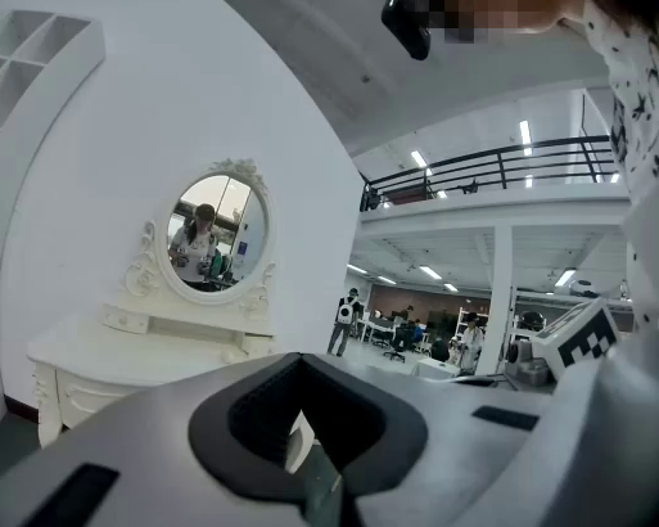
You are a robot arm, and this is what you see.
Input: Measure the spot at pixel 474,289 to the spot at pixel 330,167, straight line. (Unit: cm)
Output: roughly 732.9 centimeters
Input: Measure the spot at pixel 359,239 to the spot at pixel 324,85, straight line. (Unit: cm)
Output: roughly 378.4 centimeters
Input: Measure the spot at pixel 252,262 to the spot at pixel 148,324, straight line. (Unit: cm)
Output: roughly 53.6 centimeters
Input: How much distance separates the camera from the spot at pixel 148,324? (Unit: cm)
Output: roughly 50.3 centimeters
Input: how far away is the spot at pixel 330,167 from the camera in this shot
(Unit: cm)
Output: roughly 125.6 centimeters
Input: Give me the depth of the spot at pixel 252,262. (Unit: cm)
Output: roughly 91.4 centimeters
